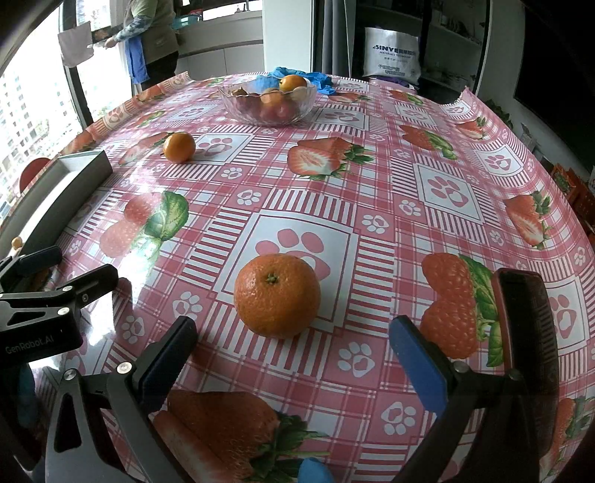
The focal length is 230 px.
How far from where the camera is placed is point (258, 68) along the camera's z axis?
3.303ft

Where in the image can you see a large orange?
(277,295)

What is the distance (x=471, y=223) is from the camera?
0.156m

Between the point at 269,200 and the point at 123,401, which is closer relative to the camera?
the point at 123,401

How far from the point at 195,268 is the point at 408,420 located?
14.8 centimetres

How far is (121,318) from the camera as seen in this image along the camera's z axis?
0.111 m

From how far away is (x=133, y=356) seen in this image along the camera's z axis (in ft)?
0.323

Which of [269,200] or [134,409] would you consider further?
[269,200]

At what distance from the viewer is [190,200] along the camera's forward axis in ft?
0.559

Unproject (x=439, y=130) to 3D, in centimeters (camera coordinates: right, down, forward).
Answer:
(24.3, -20.4, 27.7)

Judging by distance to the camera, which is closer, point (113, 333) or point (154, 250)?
point (113, 333)

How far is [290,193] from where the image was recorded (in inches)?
6.68

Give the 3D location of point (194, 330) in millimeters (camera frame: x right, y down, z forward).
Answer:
(-49, 38, 103)

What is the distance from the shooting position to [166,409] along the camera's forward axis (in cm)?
8.3

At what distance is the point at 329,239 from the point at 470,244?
0.391ft

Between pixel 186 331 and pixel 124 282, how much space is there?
0.077m

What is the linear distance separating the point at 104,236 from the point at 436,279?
0.261 m

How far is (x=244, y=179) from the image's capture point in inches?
7.22
